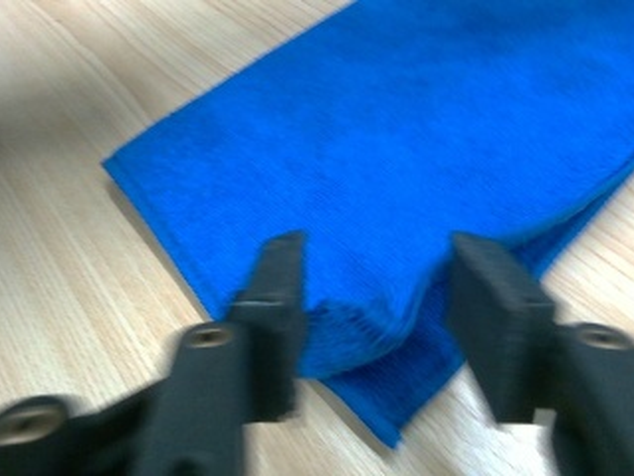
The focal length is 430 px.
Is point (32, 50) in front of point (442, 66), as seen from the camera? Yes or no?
no
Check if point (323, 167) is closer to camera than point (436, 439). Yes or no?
no
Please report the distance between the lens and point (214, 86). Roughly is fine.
8 in
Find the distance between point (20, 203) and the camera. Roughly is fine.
7 in
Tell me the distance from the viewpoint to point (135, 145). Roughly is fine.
7 in
